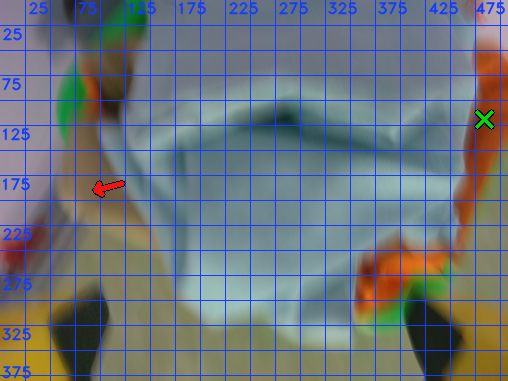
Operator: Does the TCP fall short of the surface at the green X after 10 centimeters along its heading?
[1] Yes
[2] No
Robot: [1]
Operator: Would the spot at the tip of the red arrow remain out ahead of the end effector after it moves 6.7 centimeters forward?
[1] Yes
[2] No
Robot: [1]
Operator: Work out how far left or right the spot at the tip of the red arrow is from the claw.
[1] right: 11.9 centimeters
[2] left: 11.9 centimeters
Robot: [2]
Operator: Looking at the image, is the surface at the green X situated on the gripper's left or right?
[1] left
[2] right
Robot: [2]
